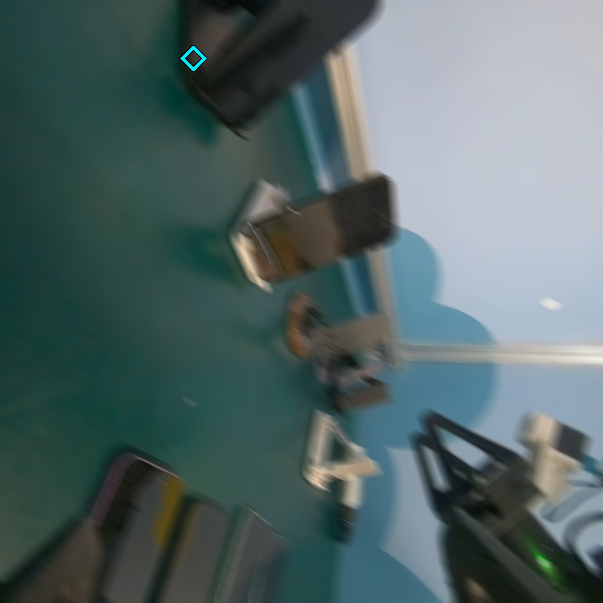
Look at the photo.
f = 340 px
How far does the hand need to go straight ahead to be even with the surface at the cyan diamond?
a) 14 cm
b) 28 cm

b)

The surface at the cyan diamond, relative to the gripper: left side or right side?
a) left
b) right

a)

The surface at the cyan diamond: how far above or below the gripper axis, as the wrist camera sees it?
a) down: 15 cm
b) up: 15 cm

b)

